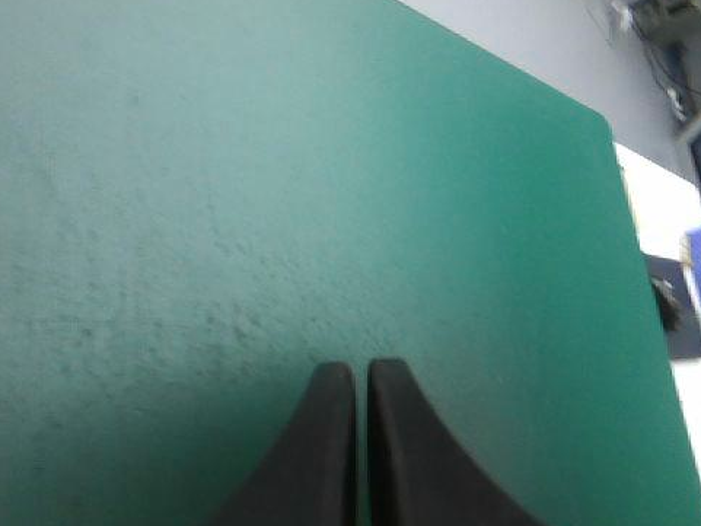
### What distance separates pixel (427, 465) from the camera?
8.5cm.

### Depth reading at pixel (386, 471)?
8.9cm.

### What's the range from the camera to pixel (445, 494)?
7.9cm.

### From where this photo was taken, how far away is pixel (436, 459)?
8.6cm.

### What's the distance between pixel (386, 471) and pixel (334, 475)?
0.8cm.

